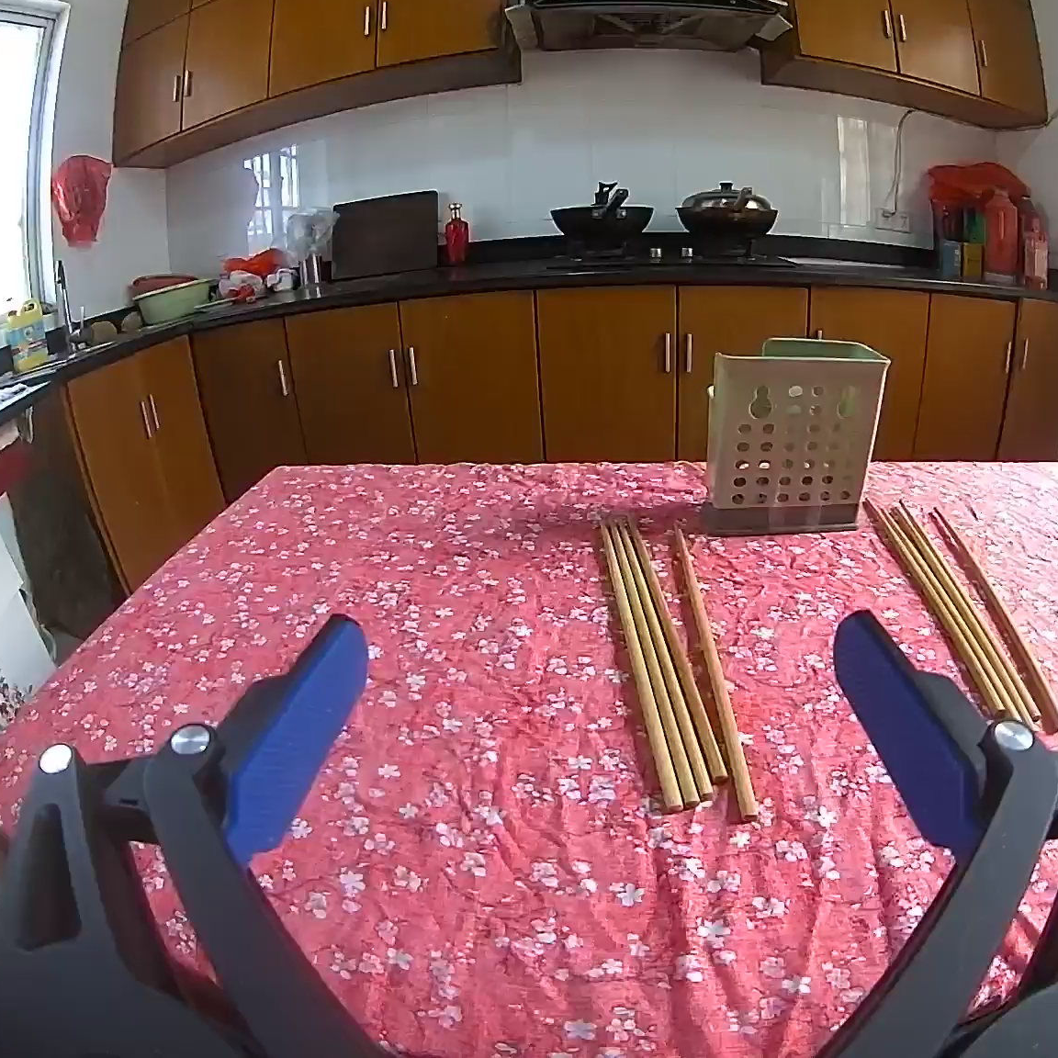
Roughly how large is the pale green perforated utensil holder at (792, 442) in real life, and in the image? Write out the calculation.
Actual span ≈ 15.9 cm
Edges: (789, 533), (802, 339)
Span in the image = √((802 - 789)² + (533 - 339)²) = 194 px
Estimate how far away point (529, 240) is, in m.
1.935
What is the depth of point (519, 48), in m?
1.610
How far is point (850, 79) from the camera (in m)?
1.519
